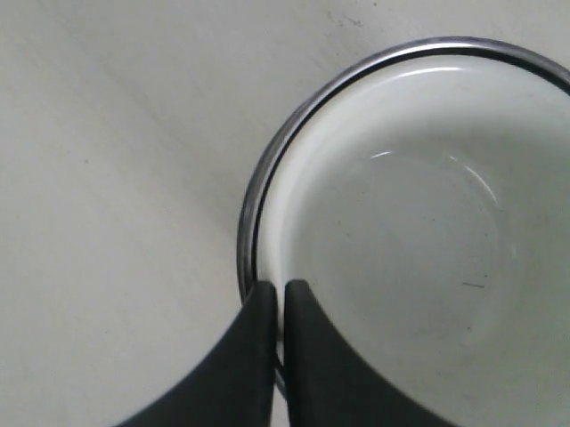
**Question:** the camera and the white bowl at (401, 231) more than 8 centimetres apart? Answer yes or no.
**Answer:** yes

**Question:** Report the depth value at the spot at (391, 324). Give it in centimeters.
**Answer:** 18.9 centimetres

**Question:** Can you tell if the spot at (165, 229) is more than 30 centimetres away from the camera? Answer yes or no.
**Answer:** no

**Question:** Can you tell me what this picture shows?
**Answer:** A round white dish with a shiny metal ring around it sits on a pale surface, with the dark tips of a gripper at the bottom edge.

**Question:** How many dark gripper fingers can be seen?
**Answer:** Two.

